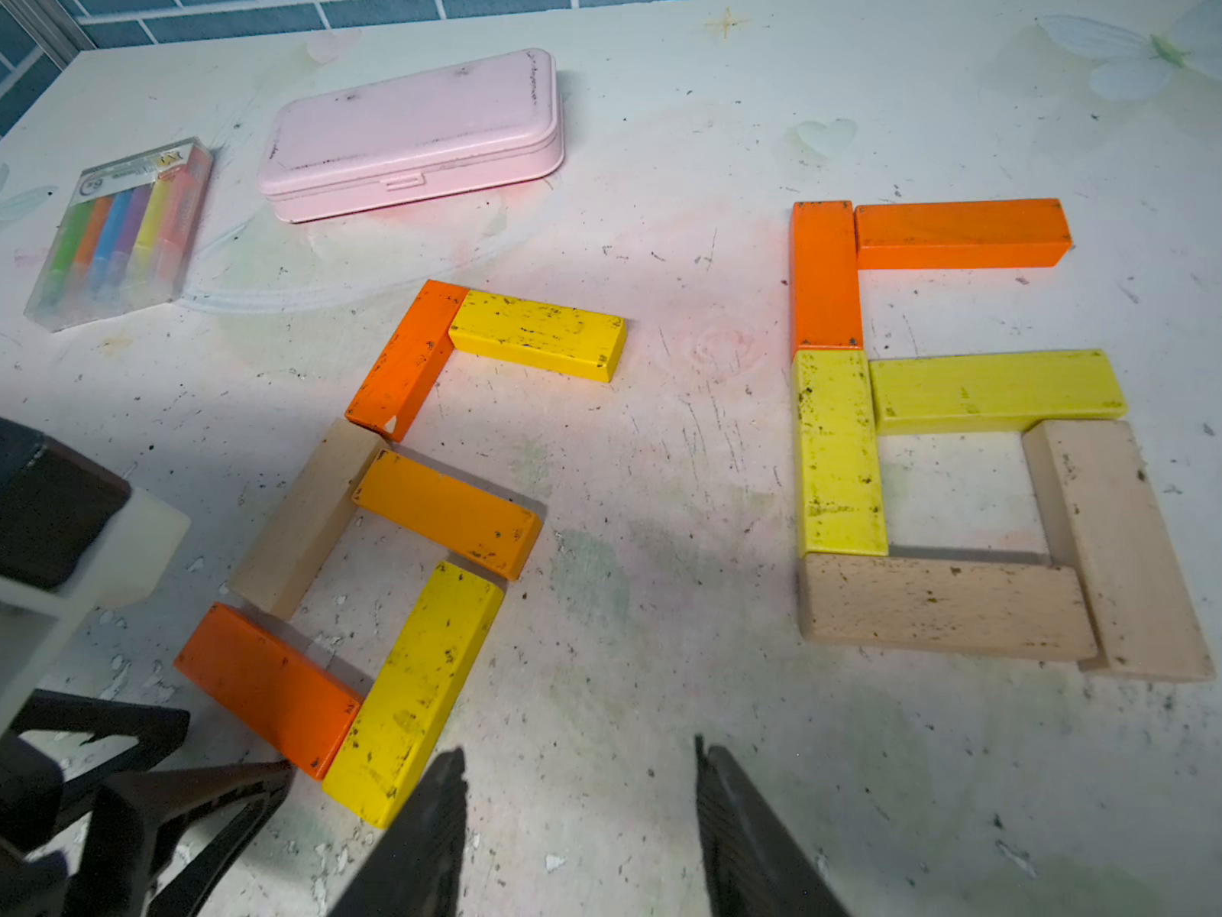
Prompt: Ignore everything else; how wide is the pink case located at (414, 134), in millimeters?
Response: 86mm

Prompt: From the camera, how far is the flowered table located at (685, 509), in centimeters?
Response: 22.9cm

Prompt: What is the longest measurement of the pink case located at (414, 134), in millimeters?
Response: 201mm

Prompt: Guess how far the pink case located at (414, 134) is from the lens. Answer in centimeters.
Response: 32.4cm

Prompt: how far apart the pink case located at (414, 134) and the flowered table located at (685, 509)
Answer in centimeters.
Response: 27.7cm

